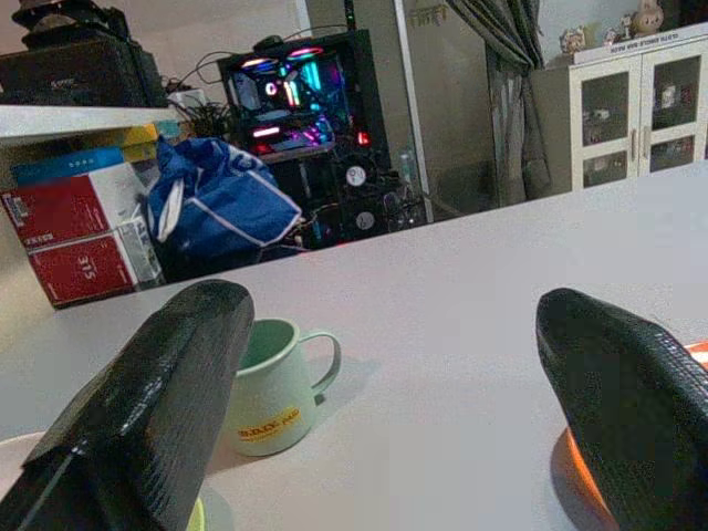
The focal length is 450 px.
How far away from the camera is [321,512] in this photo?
0.908 ft

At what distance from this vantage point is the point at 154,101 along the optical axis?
1039mm

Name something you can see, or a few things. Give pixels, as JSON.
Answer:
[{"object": "lit computer case", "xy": [299, 123]}]

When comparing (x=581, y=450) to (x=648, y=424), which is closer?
(x=648, y=424)

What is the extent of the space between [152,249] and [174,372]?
0.823 metres

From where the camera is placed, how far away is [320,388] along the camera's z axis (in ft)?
1.226

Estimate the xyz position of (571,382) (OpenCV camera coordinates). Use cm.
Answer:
(4.0, 2.3, 8.6)

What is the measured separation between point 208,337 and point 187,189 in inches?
32.36

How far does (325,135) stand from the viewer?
4.178 ft

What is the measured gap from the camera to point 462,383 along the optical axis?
14.30 inches

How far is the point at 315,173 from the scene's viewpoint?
3.607ft

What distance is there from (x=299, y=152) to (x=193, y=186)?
0.327 meters

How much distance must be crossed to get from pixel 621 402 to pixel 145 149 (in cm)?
96.4

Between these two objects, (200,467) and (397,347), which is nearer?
(200,467)

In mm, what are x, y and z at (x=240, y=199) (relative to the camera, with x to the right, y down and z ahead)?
(-225, -122, 846)

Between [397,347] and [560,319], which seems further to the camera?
[397,347]

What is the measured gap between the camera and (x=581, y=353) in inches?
3.21

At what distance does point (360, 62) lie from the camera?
115.7cm
